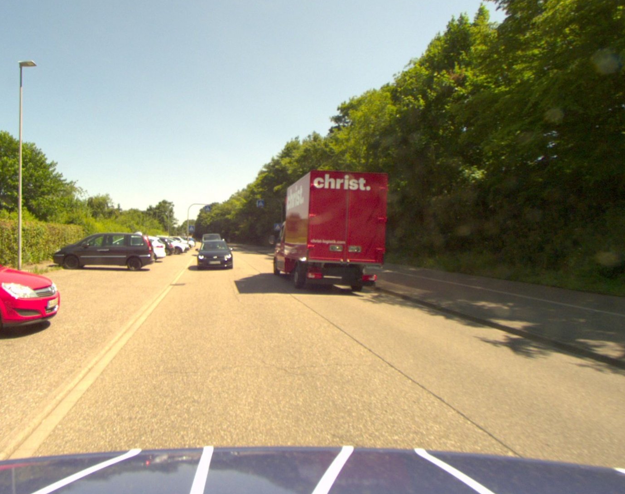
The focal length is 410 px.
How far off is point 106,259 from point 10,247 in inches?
157

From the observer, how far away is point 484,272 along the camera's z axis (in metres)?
17.2

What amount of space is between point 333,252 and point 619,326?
5487mm

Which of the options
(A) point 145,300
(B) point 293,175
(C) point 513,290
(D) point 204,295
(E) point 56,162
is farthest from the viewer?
(B) point 293,175

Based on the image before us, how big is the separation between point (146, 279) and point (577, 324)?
1285 centimetres

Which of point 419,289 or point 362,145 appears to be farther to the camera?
point 362,145

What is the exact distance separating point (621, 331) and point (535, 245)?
761 centimetres

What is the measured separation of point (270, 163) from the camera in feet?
163

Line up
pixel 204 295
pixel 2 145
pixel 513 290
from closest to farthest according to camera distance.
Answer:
pixel 204 295, pixel 513 290, pixel 2 145

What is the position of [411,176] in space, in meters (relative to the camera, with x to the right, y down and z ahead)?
(4.29, -3.33, 21.23)

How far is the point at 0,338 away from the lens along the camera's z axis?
510cm

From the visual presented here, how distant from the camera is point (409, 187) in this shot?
21887mm

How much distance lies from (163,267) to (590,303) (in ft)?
55.6

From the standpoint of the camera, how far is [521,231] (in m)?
17.3

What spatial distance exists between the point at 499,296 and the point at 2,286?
12598mm

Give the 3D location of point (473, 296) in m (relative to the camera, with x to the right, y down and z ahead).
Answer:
(4.29, 1.40, 13.37)

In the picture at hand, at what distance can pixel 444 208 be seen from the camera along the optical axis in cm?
1873

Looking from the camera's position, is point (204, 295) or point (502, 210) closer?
point (204, 295)

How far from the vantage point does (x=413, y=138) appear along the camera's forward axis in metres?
22.0

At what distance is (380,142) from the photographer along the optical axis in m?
30.6

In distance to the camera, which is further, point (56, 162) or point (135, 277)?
point (56, 162)

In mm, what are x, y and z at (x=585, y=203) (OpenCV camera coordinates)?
(9309, -1583, 17810)

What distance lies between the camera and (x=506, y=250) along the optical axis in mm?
17564
